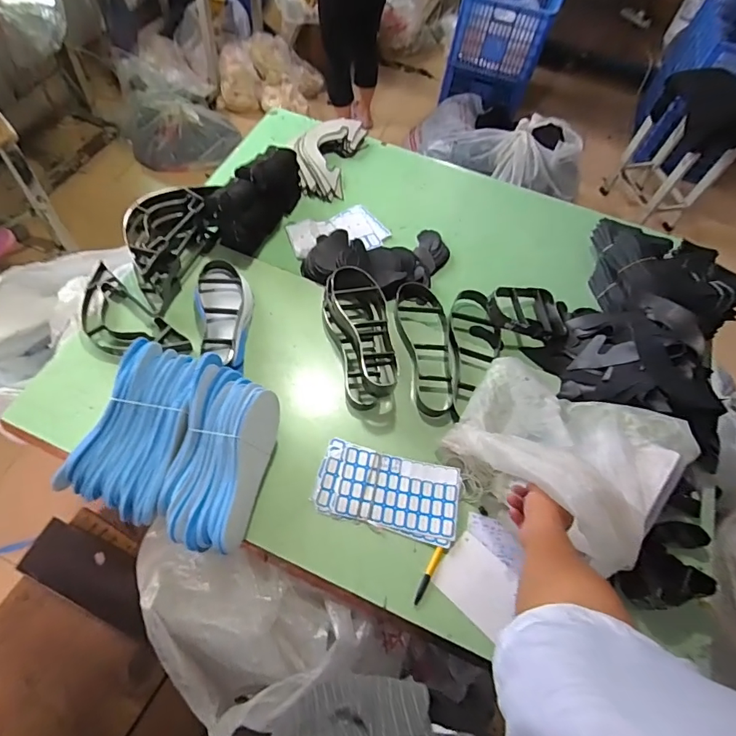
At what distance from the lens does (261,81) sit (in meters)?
2.209

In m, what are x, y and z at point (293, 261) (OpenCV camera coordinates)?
(-0.169, -0.236, 1.034)

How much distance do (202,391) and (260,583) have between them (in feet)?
1.059

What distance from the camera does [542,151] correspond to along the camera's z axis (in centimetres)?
174.2

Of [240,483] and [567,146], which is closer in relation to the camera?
[240,483]

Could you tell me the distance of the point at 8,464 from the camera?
4.462ft

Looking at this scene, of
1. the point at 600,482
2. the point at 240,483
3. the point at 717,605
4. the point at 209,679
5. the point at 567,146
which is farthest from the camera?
the point at 567,146

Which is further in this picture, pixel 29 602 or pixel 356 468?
pixel 29 602

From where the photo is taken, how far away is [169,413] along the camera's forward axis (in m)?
0.742

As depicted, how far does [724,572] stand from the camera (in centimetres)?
126.5

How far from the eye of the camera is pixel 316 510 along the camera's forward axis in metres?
0.778

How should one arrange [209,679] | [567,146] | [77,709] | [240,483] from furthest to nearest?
[567,146] → [77,709] → [209,679] → [240,483]

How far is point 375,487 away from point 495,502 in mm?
200

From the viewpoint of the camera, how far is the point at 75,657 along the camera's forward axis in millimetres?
1089

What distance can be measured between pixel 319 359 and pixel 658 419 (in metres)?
0.565

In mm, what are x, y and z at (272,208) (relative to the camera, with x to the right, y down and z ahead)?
(-207, -340, 997)

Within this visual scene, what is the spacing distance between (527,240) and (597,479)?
704 millimetres

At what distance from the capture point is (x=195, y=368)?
757mm

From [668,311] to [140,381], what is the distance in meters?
0.911

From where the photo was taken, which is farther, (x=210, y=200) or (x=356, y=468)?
(x=210, y=200)

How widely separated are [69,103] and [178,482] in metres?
2.236

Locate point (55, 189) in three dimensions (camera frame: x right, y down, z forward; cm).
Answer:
(-136.1, -77.6, 195.1)

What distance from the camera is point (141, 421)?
735 mm
